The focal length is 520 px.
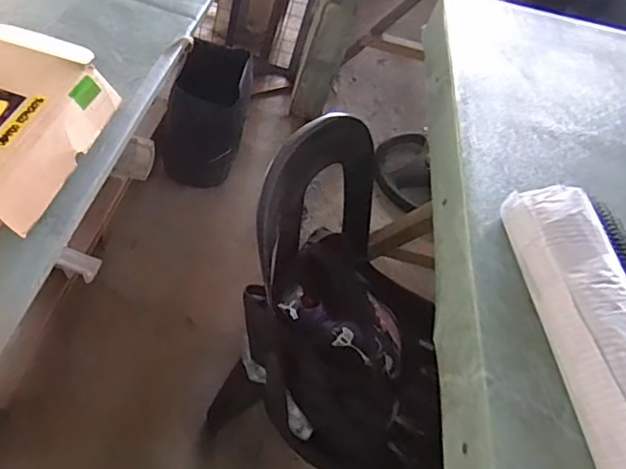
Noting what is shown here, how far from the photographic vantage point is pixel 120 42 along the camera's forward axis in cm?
84.0

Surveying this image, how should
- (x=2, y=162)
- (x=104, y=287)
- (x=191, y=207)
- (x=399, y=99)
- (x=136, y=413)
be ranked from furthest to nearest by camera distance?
1. (x=399, y=99)
2. (x=191, y=207)
3. (x=104, y=287)
4. (x=136, y=413)
5. (x=2, y=162)

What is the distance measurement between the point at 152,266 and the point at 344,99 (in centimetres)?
105.5

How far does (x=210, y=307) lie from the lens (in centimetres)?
137.2

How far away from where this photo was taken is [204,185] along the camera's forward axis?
5.027ft

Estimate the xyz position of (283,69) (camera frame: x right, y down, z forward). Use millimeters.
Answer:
(-127, -695, 2131)

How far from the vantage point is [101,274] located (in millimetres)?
1349

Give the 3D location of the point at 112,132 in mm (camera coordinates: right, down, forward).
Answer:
(-289, -146, 705)

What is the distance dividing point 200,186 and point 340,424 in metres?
0.889

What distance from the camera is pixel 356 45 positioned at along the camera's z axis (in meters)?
2.198

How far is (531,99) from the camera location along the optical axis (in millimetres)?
787

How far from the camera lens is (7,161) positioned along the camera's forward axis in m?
0.526

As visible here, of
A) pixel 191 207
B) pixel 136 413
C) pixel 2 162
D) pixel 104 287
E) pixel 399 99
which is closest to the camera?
pixel 2 162

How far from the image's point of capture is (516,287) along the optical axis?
577 millimetres

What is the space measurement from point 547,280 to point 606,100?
43.5cm

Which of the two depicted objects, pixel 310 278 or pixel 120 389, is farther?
pixel 120 389

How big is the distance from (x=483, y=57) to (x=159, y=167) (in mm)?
1014

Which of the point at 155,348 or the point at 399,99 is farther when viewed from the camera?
the point at 399,99

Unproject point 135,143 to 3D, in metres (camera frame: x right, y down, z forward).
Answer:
(-0.492, -0.250, 1.371)

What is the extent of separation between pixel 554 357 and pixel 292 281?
1.349 feet

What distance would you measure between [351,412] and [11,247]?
54.5 cm

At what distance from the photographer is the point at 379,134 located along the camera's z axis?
1.975m

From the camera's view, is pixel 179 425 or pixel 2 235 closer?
pixel 2 235
